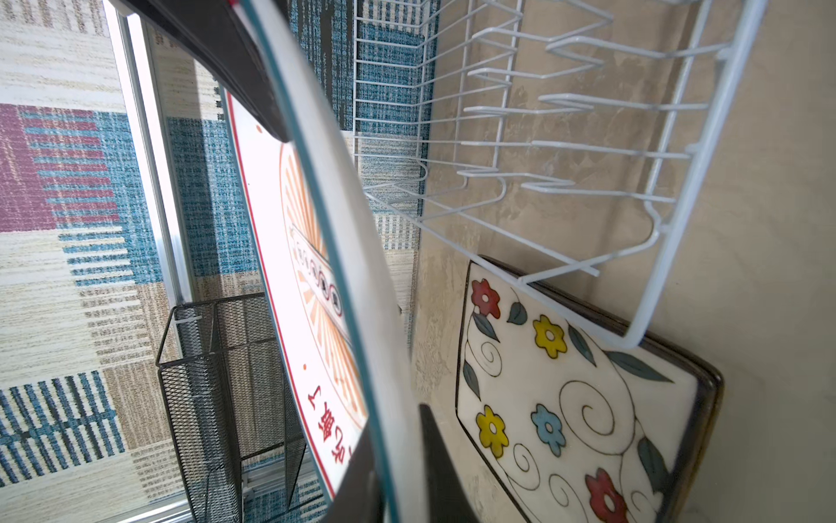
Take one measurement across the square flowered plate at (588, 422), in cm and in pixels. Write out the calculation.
True size ≈ 23.1 cm
Edges: (457, 374), (695, 469)
Apparent size = √((695 - 457)² + (469 - 374)²) = 256 px
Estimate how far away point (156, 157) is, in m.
0.367
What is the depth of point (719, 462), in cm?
18.3
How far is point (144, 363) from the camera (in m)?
0.464
